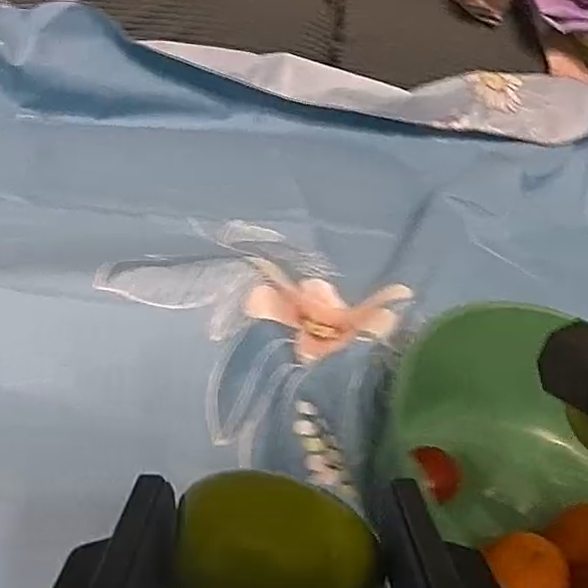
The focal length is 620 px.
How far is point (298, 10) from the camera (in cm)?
55.9
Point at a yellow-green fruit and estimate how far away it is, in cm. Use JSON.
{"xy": [274, 563], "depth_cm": 9.6}
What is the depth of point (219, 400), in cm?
30.4
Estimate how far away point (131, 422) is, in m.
0.284
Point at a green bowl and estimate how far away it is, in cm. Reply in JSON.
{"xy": [464, 391], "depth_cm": 31.4}
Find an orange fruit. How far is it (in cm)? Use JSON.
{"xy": [525, 563], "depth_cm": 22.6}
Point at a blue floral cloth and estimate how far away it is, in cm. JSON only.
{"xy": [68, 251], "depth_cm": 34.6}
